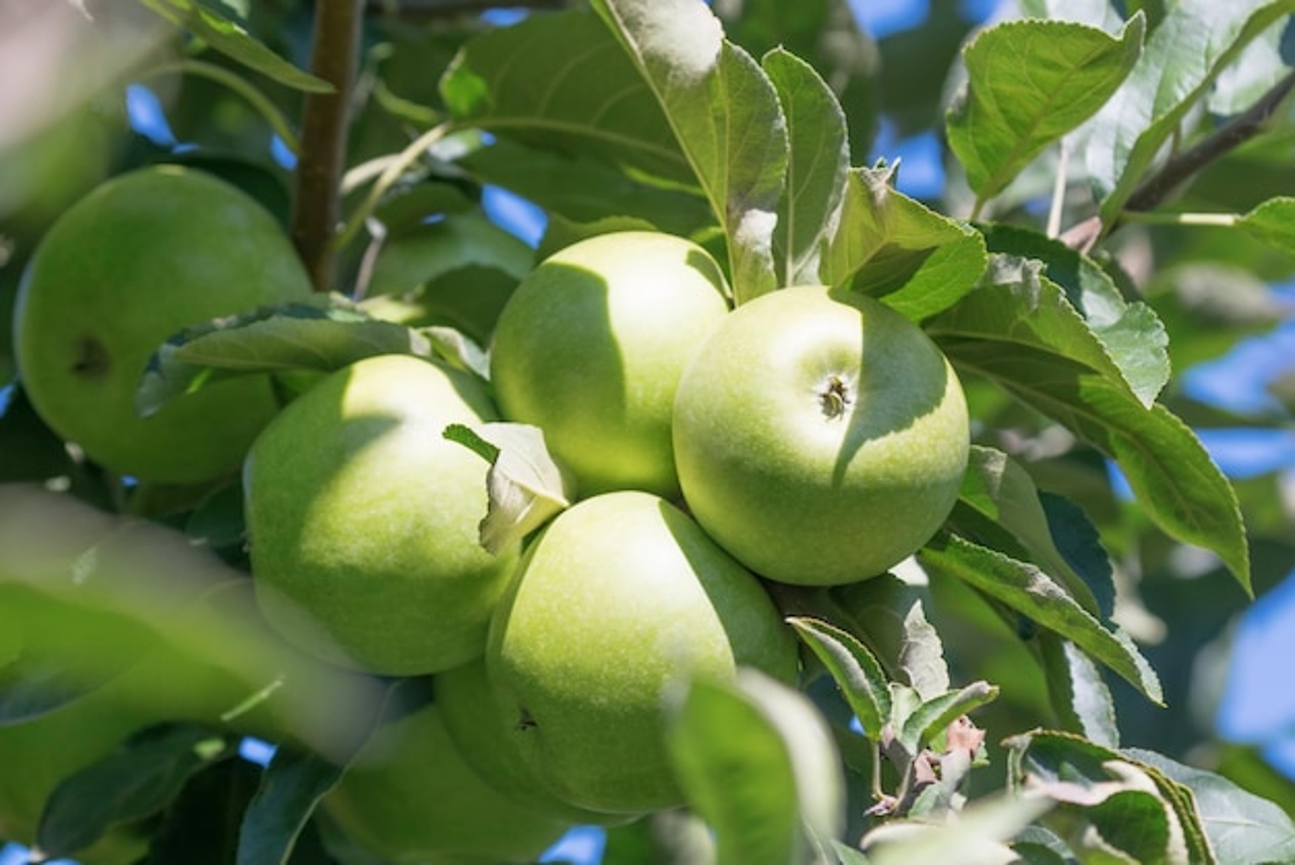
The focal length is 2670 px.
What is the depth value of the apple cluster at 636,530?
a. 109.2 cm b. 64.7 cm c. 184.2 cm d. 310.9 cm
b.

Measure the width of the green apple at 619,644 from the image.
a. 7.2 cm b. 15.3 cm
a.

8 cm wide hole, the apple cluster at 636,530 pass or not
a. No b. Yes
a.

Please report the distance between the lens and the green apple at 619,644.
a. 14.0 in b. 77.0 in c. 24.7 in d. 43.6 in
c.

